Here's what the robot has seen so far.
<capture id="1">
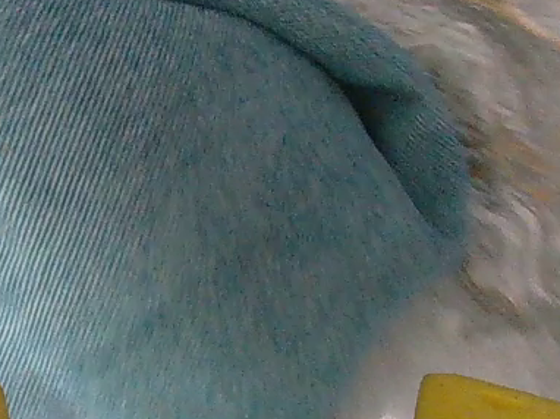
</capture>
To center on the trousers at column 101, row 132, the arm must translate left.
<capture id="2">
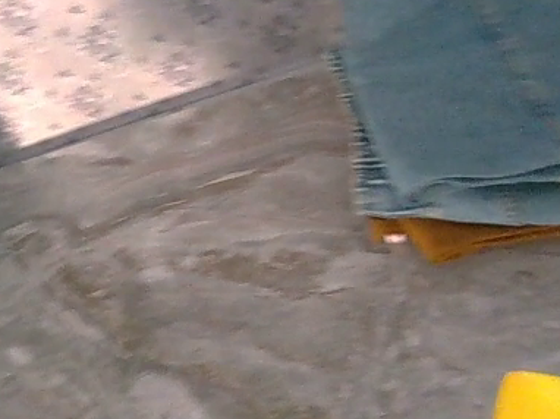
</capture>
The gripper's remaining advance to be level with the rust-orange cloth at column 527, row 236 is 0.264 m.
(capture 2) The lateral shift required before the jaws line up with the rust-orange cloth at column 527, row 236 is 0.217 m to the right.
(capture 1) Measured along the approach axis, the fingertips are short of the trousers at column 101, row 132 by 0.026 m.
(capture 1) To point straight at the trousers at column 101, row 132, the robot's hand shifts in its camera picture up.
